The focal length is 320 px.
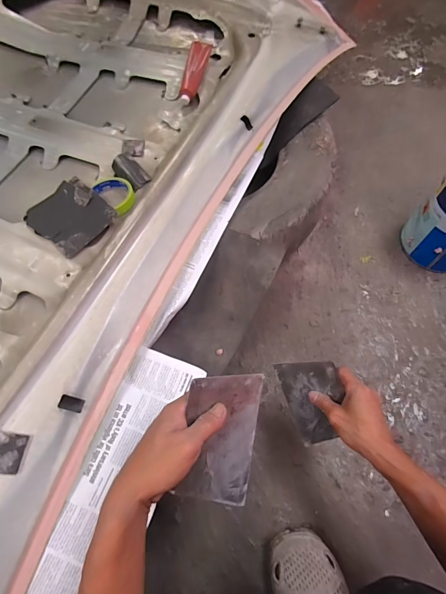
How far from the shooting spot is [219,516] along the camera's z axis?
568mm

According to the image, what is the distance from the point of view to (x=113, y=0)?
878mm

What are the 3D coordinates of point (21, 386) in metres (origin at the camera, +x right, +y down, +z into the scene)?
(-0.261, 0.116, 0.416)

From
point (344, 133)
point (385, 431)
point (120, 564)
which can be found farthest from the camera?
point (344, 133)

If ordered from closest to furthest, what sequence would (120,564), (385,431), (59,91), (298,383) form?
(120,564) < (385,431) < (298,383) < (59,91)

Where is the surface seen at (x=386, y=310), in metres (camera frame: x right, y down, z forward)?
(0.379, 0.031, 0.746)

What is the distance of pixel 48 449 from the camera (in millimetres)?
400

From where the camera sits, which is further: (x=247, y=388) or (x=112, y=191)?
(x=112, y=191)

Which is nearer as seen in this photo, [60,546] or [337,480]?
[60,546]

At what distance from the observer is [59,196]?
1.926 feet

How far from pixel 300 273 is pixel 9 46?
0.92 m

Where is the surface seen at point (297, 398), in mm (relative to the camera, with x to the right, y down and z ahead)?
(122, 167, 525)

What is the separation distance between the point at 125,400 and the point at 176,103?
0.66 m

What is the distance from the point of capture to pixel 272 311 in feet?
2.40

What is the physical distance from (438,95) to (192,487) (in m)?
1.43

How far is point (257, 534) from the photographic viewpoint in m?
0.55

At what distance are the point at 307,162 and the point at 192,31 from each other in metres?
0.51

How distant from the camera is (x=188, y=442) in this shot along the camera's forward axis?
1.016ft

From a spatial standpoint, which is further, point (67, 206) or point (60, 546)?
point (67, 206)

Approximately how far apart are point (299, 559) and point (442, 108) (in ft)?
4.44

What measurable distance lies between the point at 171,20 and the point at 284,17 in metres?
0.30

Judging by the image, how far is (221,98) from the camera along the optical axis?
0.67 meters

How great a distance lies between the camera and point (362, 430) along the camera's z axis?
0.43 metres
